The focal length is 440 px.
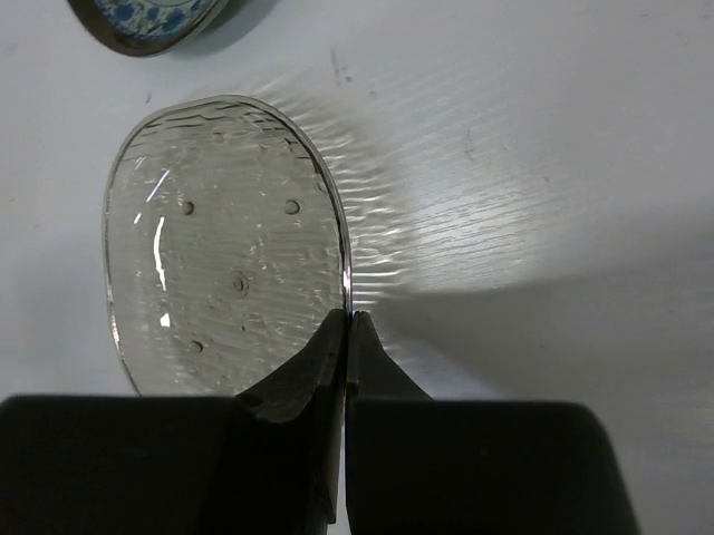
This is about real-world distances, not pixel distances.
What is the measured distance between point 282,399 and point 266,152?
0.11 m

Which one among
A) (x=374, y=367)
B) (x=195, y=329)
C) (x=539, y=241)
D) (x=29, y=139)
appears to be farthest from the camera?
(x=29, y=139)

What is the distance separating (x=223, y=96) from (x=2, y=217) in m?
0.25

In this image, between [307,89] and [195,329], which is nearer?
[307,89]

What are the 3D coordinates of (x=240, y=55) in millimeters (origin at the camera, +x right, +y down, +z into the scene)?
(-49, -82, 170)

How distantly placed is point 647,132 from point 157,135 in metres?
0.18

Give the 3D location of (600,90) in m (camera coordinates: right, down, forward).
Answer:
(0.059, -0.044, 0.109)

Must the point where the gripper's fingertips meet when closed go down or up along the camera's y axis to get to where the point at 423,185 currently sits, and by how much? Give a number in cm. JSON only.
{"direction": "up", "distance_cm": 4.4}

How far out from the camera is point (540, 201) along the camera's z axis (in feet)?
0.40

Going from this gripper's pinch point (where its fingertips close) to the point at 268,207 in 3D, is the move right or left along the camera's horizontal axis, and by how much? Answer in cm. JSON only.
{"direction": "left", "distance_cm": 3.2}

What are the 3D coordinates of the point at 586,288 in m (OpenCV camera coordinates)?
(0.060, 0.006, 0.118)

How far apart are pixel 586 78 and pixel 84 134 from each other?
248 mm

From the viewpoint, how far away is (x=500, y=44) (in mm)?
120

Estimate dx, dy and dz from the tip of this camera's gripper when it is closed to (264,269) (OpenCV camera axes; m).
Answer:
(-0.035, -0.017, 0.026)

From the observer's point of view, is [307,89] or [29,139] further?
[29,139]

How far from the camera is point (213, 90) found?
0.592ft

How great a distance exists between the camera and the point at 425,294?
144mm

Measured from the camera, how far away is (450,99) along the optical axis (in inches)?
5.10

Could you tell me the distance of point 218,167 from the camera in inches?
6.95

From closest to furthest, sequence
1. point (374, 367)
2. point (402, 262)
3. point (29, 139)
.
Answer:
point (374, 367) → point (402, 262) → point (29, 139)

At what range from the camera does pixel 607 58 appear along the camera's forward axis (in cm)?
10.7

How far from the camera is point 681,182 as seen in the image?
10.4 centimetres

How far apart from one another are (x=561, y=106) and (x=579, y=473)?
0.11 metres

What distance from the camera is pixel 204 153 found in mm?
179

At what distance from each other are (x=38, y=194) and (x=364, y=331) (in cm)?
27.1

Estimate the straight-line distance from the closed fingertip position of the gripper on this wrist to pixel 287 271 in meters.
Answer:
0.04
